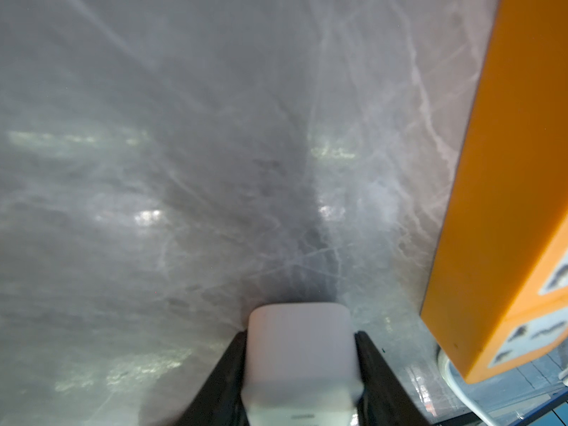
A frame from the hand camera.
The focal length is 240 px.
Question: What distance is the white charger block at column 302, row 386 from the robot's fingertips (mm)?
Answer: 22 millimetres.

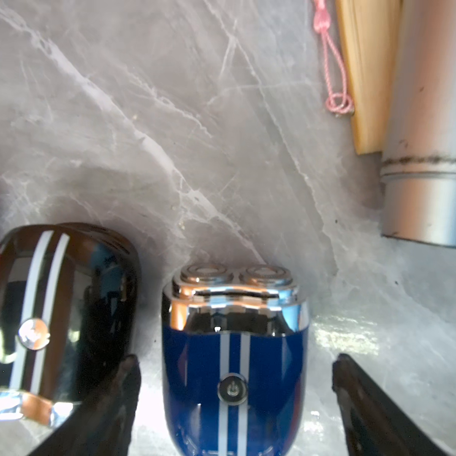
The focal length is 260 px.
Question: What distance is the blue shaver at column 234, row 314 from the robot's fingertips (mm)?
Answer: 23 millimetres.

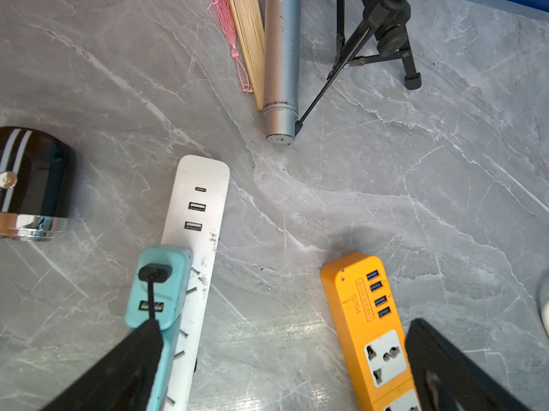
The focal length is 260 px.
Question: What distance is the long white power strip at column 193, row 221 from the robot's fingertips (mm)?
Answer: 125 millimetres.

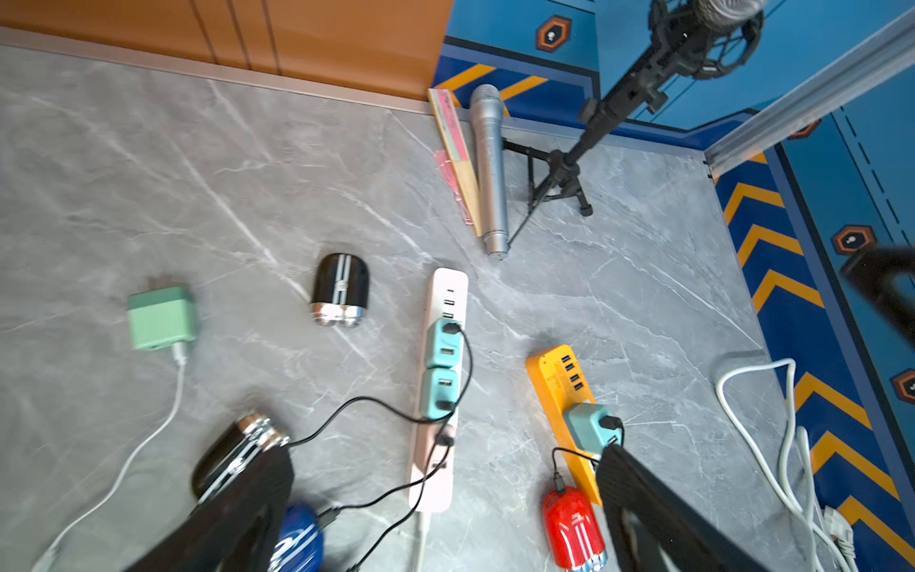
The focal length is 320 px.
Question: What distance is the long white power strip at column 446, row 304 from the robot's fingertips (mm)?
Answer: 260 millimetres.

